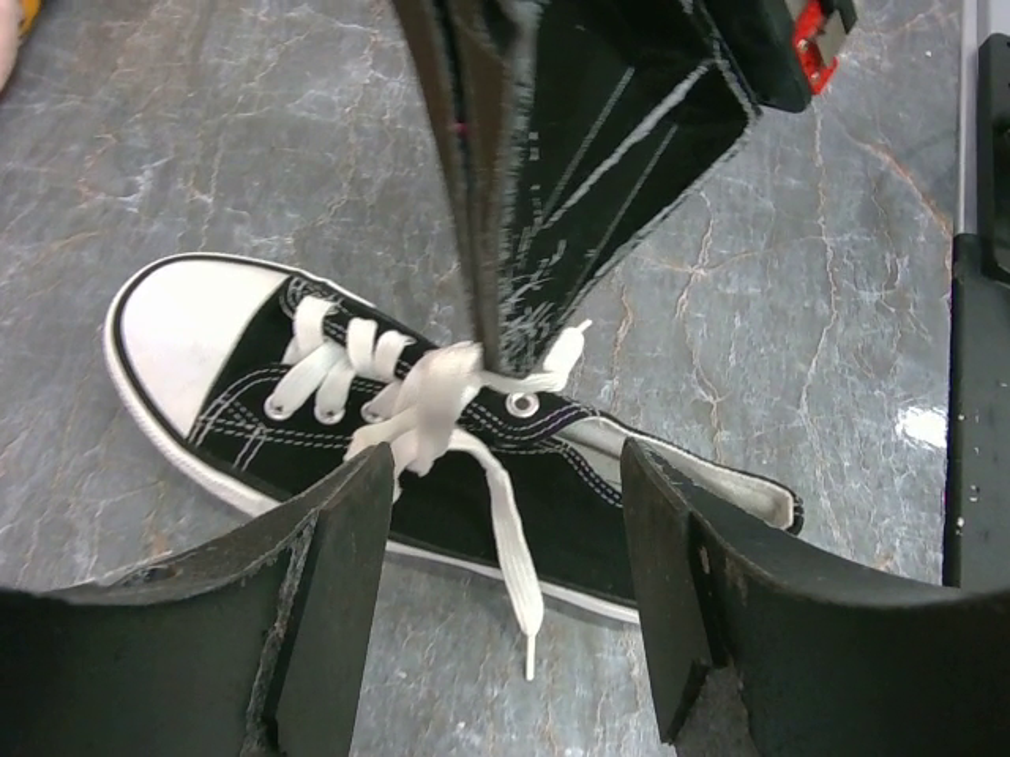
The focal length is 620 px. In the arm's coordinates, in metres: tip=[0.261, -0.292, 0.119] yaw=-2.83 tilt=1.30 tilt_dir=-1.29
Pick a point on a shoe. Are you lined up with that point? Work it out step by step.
Shoe: pixel (258, 371)
Spot straight below the gripper: (492, 515)
Offset right in the picture ≈ -0.082 m
Offset up in the picture ≈ 0.048 m
Picture right, in the arm's axes = (cos(yaw), sin(yaw)) = (cos(-2.83), sin(-2.83)) = (-0.952, -0.307)
Picture up, in the arm's axes = (-sin(yaw), cos(yaw)) = (0.307, -0.952)
Move = offset right × picture right + offset up × picture up = -0.082 × (-0.952, -0.307) + 0.048 × (0.307, -0.952) = (0.093, -0.021) m
Target = tip + move = (0.261, -0.292) + (0.093, -0.021) = (0.354, -0.313) m
Length of the move = √(0.093² + (-0.021)²) = 0.095 m
Lined up (within 0.02 m)? 0.095 ≥ 0.02, so no
